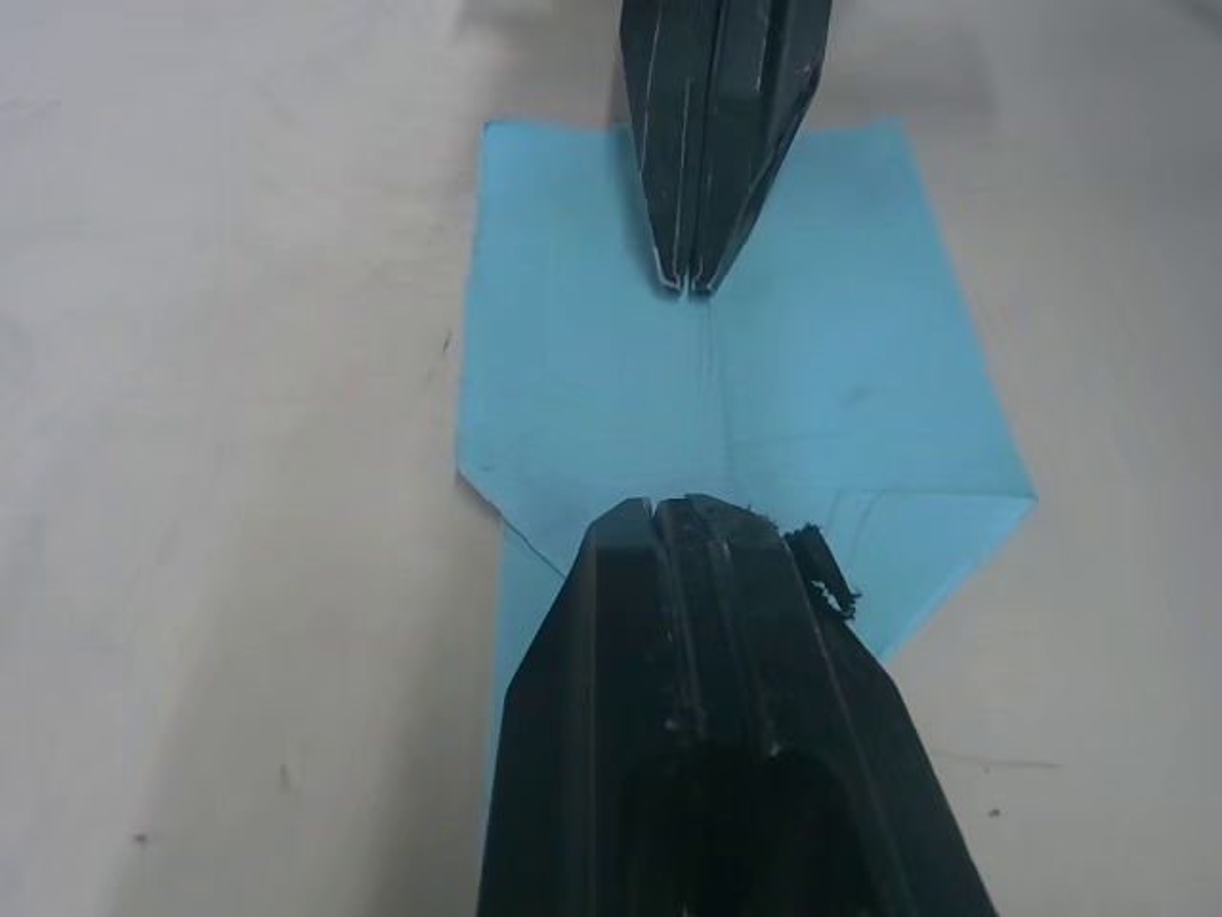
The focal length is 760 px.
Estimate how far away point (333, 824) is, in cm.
8.4
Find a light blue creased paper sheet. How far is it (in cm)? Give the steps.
Location: (821, 396)
Edges: (459, 426), (979, 352)
Apparent span = √((979 - 459)² + (426 - 352)²) = 525 px
Physical span ≈ 7.9 cm
Distance = focal length · physical span / apparent span = 760 · 7.9 / 525 = 11.4 cm
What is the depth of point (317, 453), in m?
0.108
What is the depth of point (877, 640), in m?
0.088
